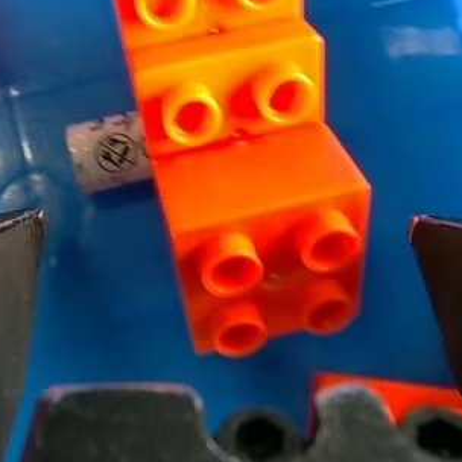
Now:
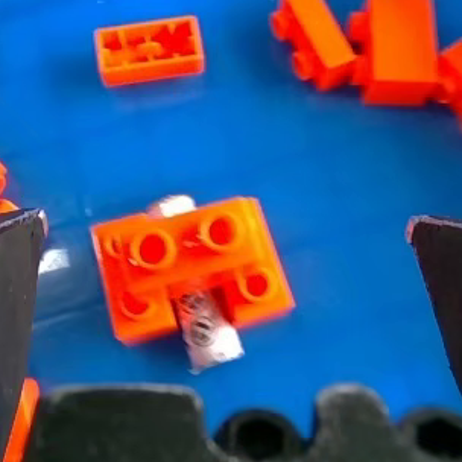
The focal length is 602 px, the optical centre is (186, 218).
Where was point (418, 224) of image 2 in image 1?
on the gripper
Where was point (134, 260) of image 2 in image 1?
moved
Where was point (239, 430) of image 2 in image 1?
on the gripper
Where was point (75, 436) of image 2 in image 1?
on the gripper
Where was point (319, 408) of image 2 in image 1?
on the gripper
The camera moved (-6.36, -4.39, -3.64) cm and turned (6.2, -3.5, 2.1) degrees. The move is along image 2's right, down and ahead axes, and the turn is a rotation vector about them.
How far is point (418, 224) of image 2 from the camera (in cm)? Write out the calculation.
Same point in image 1: it moves with the camera, so can't triangulate
Depth by eye ≈ 10.3 cm
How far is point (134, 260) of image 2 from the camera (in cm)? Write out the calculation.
Same point in image 1: it moved, so can't triangulate
Depth by eye ≈ 15.4 cm
